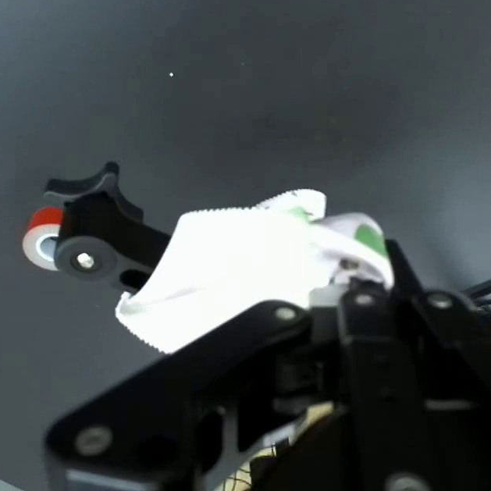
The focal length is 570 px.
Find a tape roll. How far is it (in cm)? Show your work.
Position in the image: (44, 224)
Edges: (38, 266), (44, 207)
Apparent size = sqrt((44 - 38)^2 + (266 - 207)^2) = 59 px
Real size ≈ 5.3 cm
Depth = focal length * real size / apparent size = 570 * 5.3 / 59 = 51.2 cm
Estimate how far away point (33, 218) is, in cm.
48.3
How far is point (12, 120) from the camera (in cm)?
43.2
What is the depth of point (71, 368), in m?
0.620
